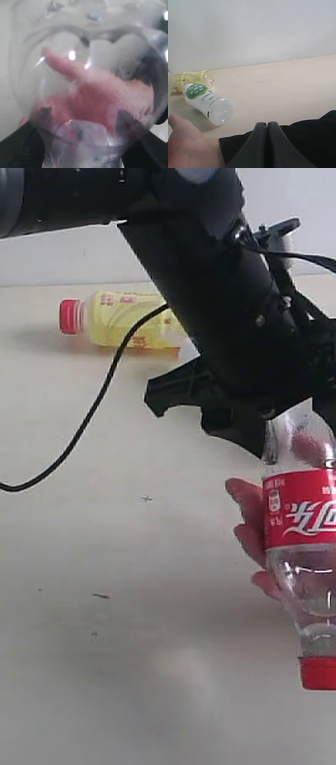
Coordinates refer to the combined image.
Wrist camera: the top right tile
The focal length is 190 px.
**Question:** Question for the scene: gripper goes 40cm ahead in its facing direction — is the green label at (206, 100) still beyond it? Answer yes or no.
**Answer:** no

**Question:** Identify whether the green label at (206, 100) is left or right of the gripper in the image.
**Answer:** left

